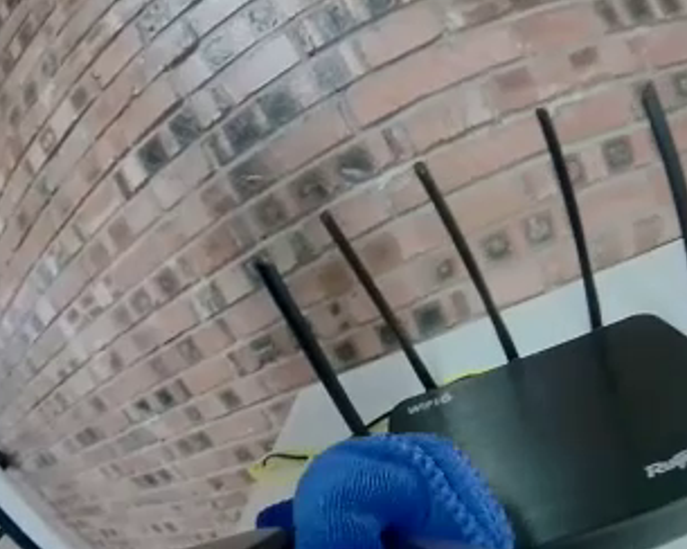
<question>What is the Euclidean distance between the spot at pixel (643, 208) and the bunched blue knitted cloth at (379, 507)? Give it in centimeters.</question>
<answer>56.2</answer>
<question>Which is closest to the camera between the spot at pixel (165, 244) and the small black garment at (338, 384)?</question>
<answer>no small black garment visible</answer>
